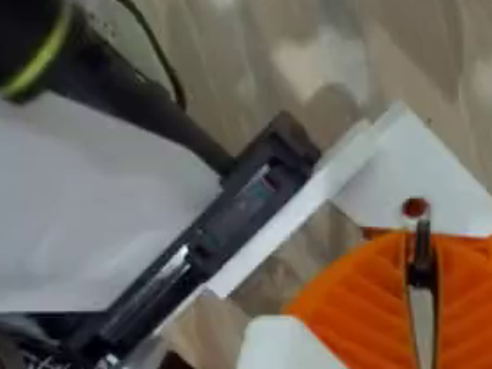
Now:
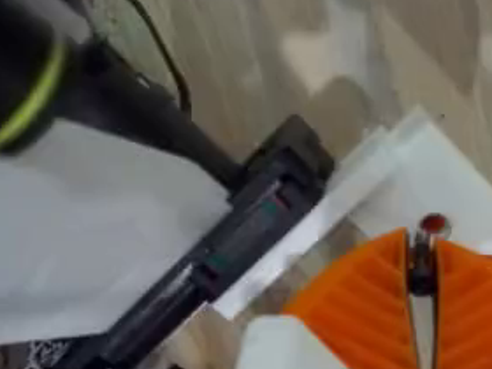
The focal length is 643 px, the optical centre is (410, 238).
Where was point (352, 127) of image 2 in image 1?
[340, 127]
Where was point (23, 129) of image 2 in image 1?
[32, 82]
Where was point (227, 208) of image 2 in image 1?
[219, 190]
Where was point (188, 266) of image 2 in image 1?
[184, 246]
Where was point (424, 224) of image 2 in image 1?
[406, 208]
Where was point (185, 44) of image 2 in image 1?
[181, 55]
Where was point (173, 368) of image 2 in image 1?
[170, 353]
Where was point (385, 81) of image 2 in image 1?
[373, 88]
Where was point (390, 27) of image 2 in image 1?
[377, 36]
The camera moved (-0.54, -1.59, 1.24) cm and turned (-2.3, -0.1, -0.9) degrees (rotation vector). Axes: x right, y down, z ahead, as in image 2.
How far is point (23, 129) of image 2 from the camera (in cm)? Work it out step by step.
Match in image 1: (32, 82)
Lens distortion: small
Without the rotation = (32, 82) rotated by (2.3, 0.1, 0.9) degrees = (32, 49)
Shift in y = 49 - 129 = -80 px
Pixels from centre = 49 - 238 = -189 px
Depth = (focal length · move down - pixels from centre · move ahead) / shift = (643 · (-1.59) - (-189) · 1.24) / (-80) = (-1022.37 - (-234.36)) / (-80) = -788.01 / (-80) = 9.9 cm
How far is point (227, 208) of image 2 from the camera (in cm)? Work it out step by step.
Match in image 1: (219, 190)
Lens distortion: small
Without the rotation = (219, 190) rotated by (2.3, 0.1, 0.9) degrees = (220, 161)
Shift in y = 161 - 208 = -47 px
Pixels from centre = 161 - 238 = -77 px
Depth = (focal length · move down - pixels from centre · move ahead) / shift = (643 · (-1.59) - (-77) · 1.24) / (-47) = (-1022.37 - (-95.48)) / (-47) = -926.89 / (-47) = 19.7 cm
